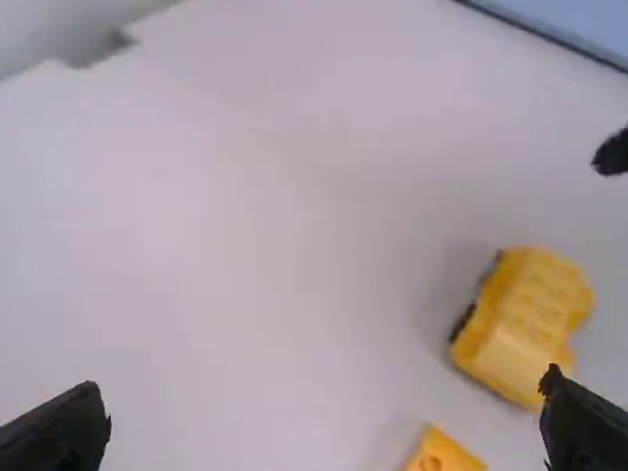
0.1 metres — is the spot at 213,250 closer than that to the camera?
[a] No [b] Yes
a
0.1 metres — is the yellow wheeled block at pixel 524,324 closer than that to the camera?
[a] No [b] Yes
a
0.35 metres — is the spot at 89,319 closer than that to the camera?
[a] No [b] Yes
b
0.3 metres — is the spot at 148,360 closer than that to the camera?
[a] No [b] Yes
b
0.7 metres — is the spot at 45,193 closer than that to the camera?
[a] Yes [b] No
a
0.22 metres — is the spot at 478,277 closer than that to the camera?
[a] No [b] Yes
a
